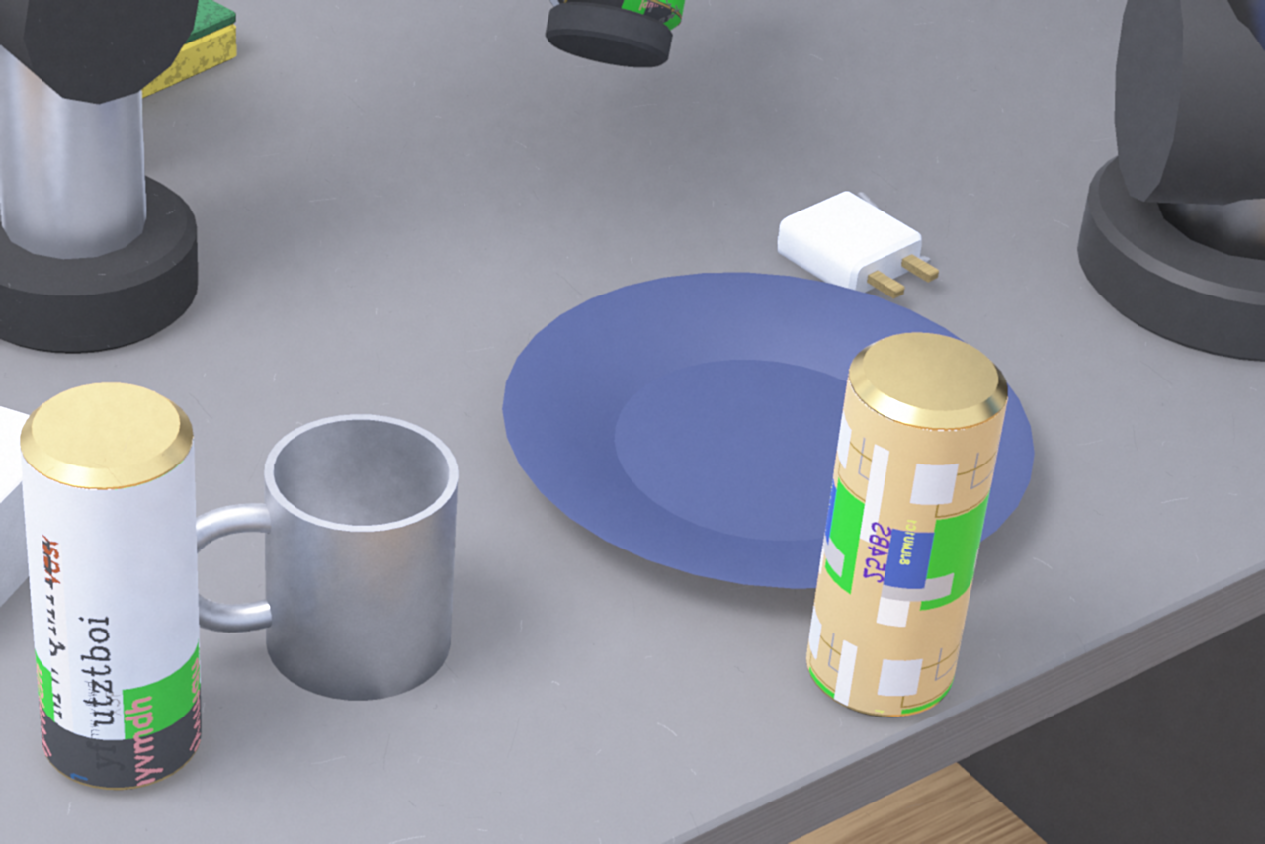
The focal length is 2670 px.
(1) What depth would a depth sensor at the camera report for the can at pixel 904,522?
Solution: 887 mm
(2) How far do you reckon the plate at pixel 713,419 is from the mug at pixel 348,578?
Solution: 225 mm
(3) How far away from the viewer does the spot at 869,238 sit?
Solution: 1165 mm
